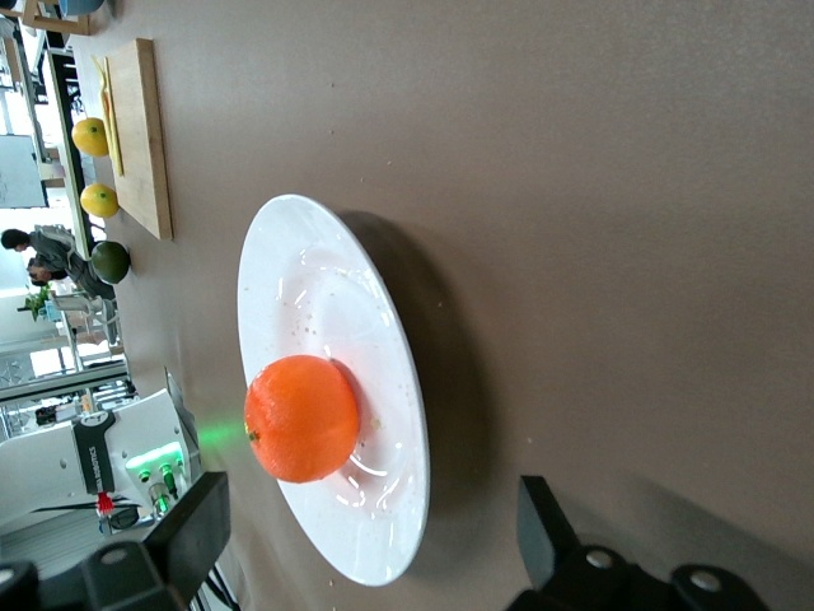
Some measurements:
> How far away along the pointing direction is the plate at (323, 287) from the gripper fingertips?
Approximately 6.0in
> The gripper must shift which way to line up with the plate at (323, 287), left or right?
Left
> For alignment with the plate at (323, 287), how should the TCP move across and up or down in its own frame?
1.6in to the left, 2.2in up
